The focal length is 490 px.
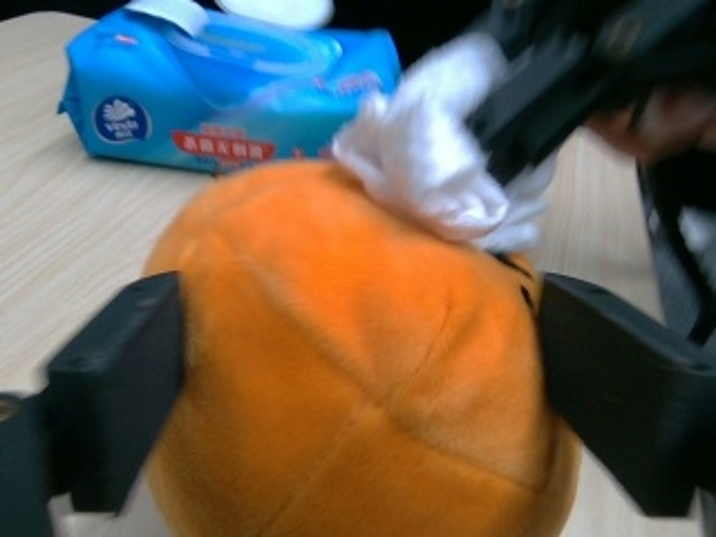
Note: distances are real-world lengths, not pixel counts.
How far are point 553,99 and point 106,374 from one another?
0.10 metres

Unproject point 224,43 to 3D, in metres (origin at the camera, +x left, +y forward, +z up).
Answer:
(0.080, 0.285, 0.135)

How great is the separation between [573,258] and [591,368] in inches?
8.76

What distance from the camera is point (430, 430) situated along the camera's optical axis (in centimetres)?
7.6

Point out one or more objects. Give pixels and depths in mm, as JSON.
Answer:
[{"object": "blue wipes pack", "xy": [227, 95], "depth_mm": 263}]

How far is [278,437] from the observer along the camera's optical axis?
3.00 inches

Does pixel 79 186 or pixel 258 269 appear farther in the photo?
pixel 79 186

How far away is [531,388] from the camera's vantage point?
8.5cm

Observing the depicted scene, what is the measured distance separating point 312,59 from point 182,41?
79 mm

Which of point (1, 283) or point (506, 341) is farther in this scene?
point (1, 283)

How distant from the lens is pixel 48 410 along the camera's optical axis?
0.191ft

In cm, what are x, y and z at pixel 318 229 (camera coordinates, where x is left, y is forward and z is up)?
(0.7, 8.3, 0.7)

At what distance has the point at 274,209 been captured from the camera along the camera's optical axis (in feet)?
0.28

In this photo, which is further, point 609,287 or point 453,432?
point 609,287

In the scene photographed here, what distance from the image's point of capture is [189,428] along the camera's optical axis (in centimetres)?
8.1

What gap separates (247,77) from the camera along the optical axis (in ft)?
0.88

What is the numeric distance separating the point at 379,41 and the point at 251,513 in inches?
12.58

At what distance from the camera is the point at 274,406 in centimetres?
7.7
